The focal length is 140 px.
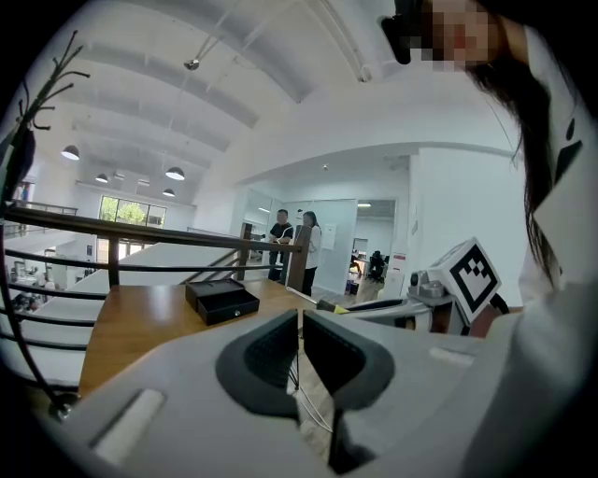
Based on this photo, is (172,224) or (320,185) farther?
(172,224)

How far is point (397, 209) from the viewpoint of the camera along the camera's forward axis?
2.659 m

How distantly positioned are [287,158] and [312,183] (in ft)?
6.533

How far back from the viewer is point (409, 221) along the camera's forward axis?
2.304 metres

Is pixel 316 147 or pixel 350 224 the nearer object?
pixel 316 147

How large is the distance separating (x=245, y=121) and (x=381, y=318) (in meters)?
3.957

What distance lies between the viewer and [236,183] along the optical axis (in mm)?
2906

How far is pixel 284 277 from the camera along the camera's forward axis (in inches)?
58.66

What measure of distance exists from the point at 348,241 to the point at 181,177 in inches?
174.48

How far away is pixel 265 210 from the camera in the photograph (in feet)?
13.863

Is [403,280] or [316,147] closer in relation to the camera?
[316,147]

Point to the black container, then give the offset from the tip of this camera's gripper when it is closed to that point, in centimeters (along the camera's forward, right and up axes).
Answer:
[221,302], offset (42.9, -34.9, -22.0)

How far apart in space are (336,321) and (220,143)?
486.7cm

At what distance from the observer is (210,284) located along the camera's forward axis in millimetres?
588

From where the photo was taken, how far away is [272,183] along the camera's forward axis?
4.073 m

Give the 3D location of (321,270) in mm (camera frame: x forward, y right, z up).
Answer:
(3605, 565, -806)

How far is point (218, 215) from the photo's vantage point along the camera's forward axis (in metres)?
3.510

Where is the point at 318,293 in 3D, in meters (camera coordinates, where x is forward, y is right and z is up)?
(3.178, 0.421, -1.277)
